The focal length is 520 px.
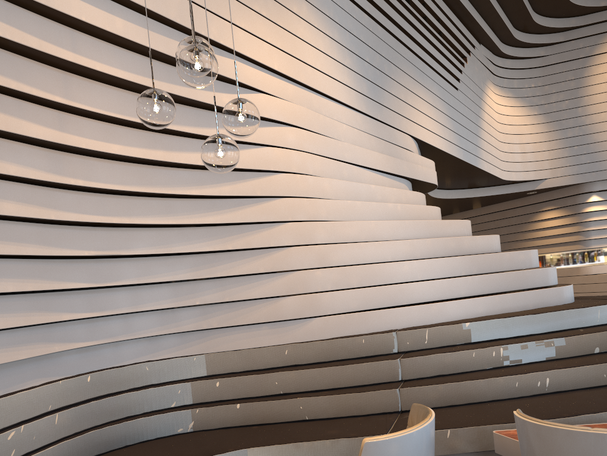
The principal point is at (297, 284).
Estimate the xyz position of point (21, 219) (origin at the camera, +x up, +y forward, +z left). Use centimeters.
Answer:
(33, 266, 141)

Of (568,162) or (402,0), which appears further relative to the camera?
(568,162)

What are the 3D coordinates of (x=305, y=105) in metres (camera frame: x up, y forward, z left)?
(1.40, 4.11, -0.06)

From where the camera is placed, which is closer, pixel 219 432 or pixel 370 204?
pixel 219 432

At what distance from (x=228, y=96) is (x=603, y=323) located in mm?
3507

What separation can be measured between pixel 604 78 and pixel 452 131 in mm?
4703

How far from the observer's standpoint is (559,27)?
972 centimetres

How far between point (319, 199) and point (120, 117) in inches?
65.1

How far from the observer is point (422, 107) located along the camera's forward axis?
20.8 ft

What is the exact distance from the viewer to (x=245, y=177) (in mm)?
3645

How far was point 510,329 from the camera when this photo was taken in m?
4.14

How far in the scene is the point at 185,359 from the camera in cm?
374

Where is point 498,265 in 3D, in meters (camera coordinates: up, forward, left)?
(0.17, 4.71, -1.82)

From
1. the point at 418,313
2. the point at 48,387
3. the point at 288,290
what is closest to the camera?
the point at 48,387

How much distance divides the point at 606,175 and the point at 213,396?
9297mm

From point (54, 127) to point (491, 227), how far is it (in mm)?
11420

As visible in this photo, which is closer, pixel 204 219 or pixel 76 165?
pixel 76 165

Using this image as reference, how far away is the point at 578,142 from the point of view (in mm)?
9976

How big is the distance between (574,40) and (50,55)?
10.5 meters

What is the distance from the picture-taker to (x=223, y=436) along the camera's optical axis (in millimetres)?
3511

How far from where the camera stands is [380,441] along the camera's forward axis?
6.19 ft

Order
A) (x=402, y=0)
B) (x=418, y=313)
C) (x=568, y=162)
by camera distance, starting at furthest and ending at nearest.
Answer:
(x=568, y=162), (x=402, y=0), (x=418, y=313)

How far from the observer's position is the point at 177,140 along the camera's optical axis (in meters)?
3.27
